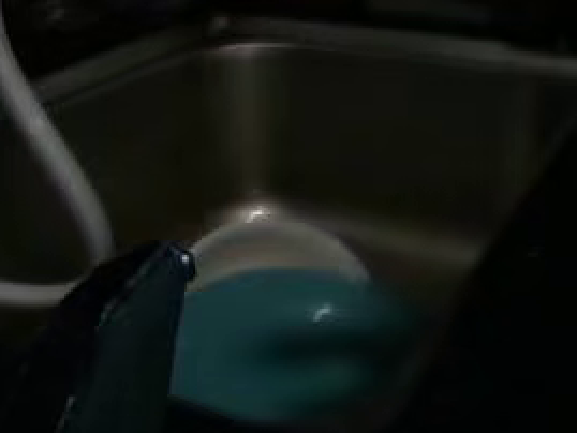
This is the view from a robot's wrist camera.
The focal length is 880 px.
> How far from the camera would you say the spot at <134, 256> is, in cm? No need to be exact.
10
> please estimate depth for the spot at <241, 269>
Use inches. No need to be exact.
26
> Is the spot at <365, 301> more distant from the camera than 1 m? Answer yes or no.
no
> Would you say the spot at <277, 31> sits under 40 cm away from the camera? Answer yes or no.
no
